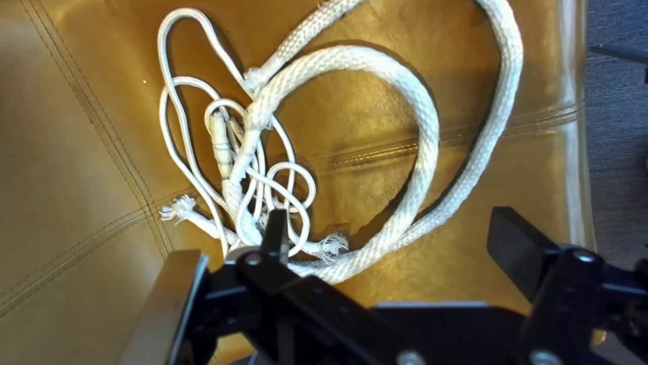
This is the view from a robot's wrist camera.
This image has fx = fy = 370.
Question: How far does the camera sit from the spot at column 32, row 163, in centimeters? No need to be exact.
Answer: The depth is 30 cm.

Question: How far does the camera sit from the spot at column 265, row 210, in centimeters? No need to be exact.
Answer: The depth is 38 cm.

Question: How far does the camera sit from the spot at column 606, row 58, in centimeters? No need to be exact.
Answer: The depth is 91 cm.

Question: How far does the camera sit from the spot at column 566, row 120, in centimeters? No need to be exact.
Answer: The depth is 29 cm.

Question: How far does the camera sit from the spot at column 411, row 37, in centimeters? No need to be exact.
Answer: The depth is 28 cm.

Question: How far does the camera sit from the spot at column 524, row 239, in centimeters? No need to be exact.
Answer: The depth is 13 cm.

